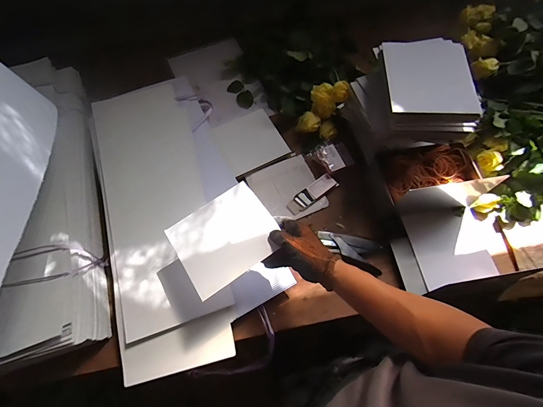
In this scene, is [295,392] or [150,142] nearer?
[295,392]

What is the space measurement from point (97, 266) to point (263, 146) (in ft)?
1.512

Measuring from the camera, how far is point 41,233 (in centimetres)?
60.2

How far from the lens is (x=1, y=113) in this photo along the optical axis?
454mm

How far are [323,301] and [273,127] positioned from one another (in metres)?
0.441

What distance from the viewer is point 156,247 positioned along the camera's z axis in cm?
64.2

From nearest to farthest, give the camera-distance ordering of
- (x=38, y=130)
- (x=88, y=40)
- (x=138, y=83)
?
1. (x=38, y=130)
2. (x=88, y=40)
3. (x=138, y=83)

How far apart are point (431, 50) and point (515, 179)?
13.80 inches

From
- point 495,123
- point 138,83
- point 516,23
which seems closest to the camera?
point 495,123

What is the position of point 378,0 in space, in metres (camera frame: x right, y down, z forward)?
(0.337, -0.644, 0.979)

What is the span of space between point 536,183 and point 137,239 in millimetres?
884

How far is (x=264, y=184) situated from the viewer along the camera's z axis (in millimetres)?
754

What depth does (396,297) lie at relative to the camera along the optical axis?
0.433 m

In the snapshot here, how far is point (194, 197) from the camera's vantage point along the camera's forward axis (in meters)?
0.681

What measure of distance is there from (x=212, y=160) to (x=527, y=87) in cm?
77.4

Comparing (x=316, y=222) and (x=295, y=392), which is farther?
(x=316, y=222)

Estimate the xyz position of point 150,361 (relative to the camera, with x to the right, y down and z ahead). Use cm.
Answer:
(-22.6, 29.3, 57.3)

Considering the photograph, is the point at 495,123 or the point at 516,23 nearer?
the point at 495,123

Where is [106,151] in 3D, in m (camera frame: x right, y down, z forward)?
(-0.390, -0.123, 0.728)

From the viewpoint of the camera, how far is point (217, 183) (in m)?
0.696

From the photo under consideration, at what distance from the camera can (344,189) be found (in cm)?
74.3

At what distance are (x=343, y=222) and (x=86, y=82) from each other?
3.197ft

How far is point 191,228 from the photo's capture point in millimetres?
569
